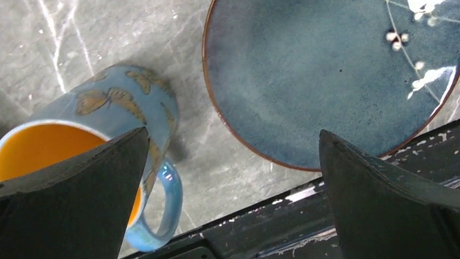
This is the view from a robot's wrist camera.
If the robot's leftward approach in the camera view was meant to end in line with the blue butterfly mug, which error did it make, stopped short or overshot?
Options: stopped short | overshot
stopped short
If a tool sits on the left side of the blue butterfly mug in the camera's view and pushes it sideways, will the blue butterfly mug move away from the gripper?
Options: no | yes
no
